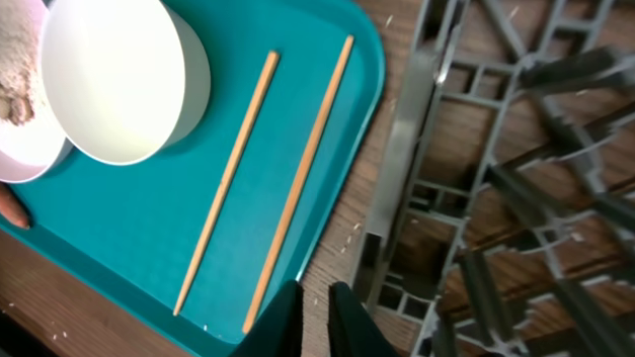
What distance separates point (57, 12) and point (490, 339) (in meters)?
0.32

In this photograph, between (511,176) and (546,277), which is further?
(546,277)

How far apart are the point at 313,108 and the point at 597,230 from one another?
182 millimetres

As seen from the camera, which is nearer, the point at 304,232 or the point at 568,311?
the point at 568,311

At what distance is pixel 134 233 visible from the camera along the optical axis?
29.3 centimetres

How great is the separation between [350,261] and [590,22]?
0.627ft

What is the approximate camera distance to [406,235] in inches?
8.69

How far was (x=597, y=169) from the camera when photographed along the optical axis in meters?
0.18

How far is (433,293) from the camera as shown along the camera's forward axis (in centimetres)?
20.0

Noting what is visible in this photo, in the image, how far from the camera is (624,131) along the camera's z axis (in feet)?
0.57

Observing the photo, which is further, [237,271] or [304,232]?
[237,271]

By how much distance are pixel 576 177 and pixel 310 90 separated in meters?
0.17

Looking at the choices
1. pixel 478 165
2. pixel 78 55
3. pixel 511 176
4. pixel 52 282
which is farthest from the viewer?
pixel 52 282

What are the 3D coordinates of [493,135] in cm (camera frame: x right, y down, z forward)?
(9.9, -2.5, 18.5)

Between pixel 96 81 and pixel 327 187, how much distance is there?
19.6cm

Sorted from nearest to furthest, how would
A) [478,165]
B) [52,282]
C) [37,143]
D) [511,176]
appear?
[511,176] < [478,165] < [37,143] < [52,282]

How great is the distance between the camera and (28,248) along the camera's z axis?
13.63 inches

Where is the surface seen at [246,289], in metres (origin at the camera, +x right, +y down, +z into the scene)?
(-0.058, 0.091, 0.267)

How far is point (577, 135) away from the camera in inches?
6.43

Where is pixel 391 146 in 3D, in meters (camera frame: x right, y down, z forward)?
(0.030, -0.013, 0.134)

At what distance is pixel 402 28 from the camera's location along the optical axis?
0.654ft

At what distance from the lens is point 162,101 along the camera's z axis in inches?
9.92

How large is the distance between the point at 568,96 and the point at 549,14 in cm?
4.5
